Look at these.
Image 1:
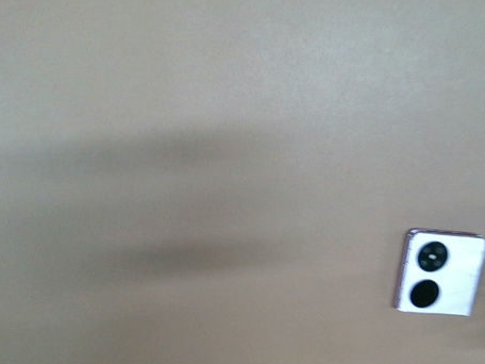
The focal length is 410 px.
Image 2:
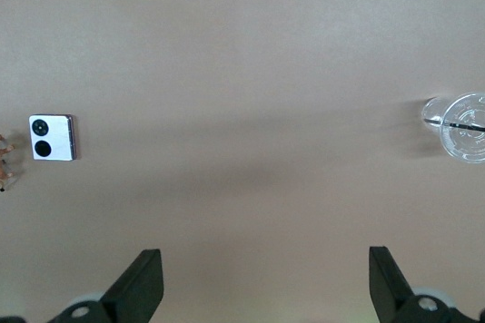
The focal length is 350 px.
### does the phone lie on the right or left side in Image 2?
left

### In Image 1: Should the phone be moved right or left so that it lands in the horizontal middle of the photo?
left

